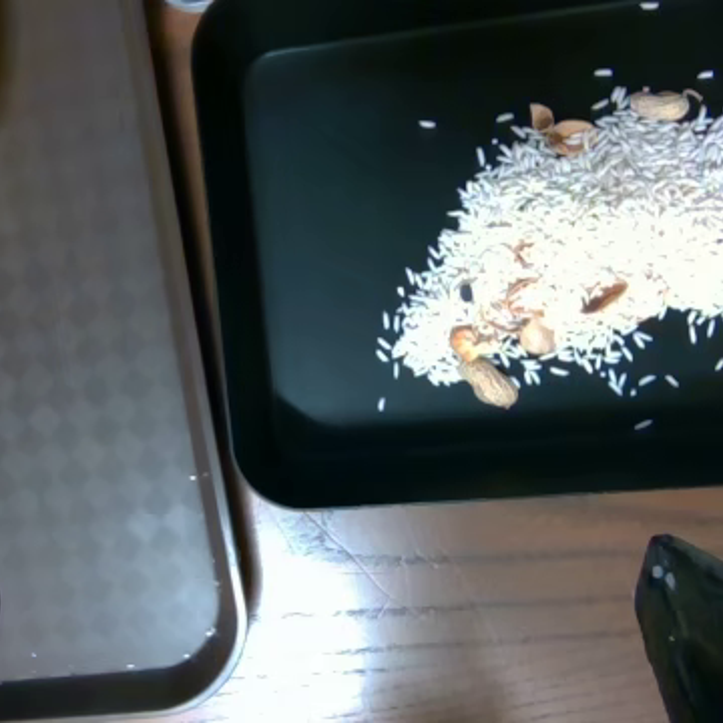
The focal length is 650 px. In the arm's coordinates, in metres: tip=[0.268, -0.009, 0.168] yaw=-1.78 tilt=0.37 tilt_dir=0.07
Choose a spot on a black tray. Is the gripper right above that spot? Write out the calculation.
Black tray: pixel (324, 73)
Spot straight below the gripper: (351, 412)
Offset right in the picture ≈ -0.012 m
Offset up in the picture ≈ 0.137 m
Picture right, in the arm's axes = (cos(yaw), sin(yaw)) = (cos(-1.78), sin(-1.78)) = (-0.208, -0.978)
Picture up, in the arm's axes = (-sin(yaw), cos(yaw)) = (0.978, -0.208)
Move = offset right × picture right + offset up × picture up = -0.012 × (-0.208, -0.978) + 0.137 × (0.978, -0.208) = (0.136, -0.017) m
New position = tip + move = (0.268, -0.009) + (0.136, -0.017) = (0.404, -0.026) m
Length of the move = √(0.136² + (-0.017)²) = 0.137 m
Lined up (within 0.02 m)? 0.137 ≥ 0.02, so no
